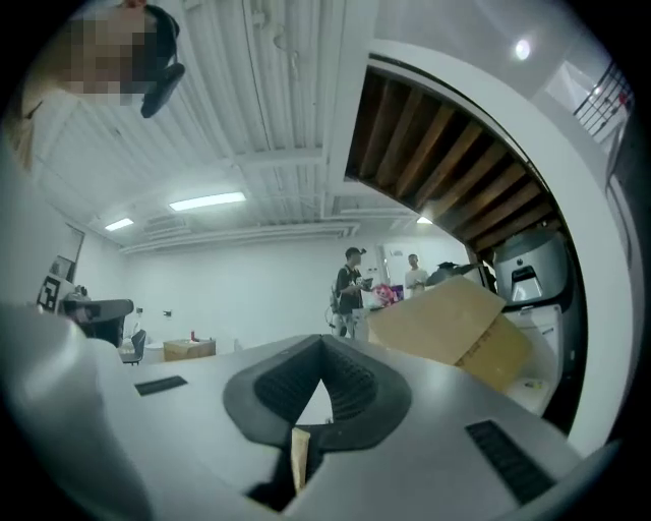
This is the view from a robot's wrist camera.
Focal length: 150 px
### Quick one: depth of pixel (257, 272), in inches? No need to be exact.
approximately 112 in

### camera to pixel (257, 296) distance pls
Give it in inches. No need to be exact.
approximately 106 in

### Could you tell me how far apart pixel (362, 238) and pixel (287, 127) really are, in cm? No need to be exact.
approximately 241 cm

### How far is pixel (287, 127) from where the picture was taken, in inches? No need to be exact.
approximately 52 in

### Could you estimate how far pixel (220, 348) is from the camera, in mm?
approximately 2130 mm

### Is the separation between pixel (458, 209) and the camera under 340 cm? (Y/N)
Y

